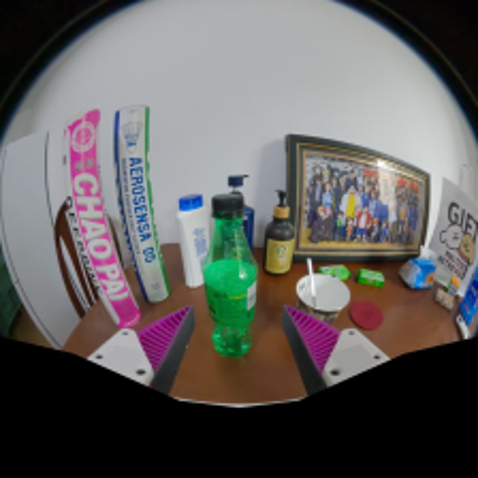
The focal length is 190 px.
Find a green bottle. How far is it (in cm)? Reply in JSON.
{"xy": [229, 269], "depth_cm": 19.1}
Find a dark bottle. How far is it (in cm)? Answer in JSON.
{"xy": [280, 233], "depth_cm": 41.3}
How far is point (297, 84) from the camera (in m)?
0.39
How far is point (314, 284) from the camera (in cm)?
31.3
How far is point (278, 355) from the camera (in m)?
0.26
